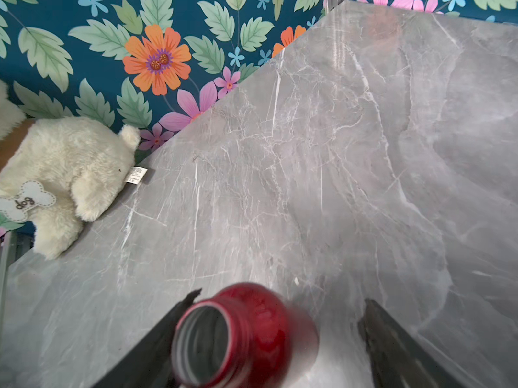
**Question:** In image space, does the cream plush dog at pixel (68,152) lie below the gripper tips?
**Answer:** no

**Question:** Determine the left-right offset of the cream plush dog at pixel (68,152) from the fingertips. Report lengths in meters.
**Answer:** 0.249 m left

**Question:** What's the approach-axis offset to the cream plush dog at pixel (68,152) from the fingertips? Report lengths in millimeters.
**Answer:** roughly 193 mm

